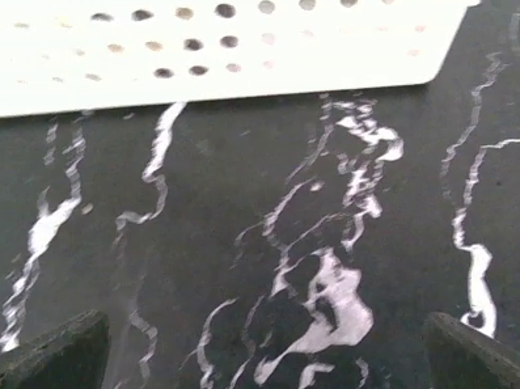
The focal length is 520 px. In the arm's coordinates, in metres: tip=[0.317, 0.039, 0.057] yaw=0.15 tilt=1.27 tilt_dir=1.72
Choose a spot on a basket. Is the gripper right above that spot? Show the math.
Basket: at (11, 30)
Where the gripper would land: (268, 360)
Gap right in the picture ≈ -0.093 m
Gap up in the picture ≈ 0.107 m
Picture right, in the arm's axes = (cos(yaw), sin(yaw)) = (cos(0.15), sin(0.15)) = (0.989, 0.149)
Picture up, in the arm's axes = (-sin(yaw), cos(yaw)) = (-0.149, 0.989)
Move = gap right × picture right + gap up × picture up = -0.093 × (0.989, 0.149) + 0.107 × (-0.149, 0.989) = (-0.108, 0.092) m
Target = tip + move = (0.317, 0.039) + (-0.108, 0.092) = (0.209, 0.131) m
Distance to move = √((-0.108)² + 0.092²) = 0.142 m
Lined up (within 0.02 m)? 0.142 ≥ 0.02, so no
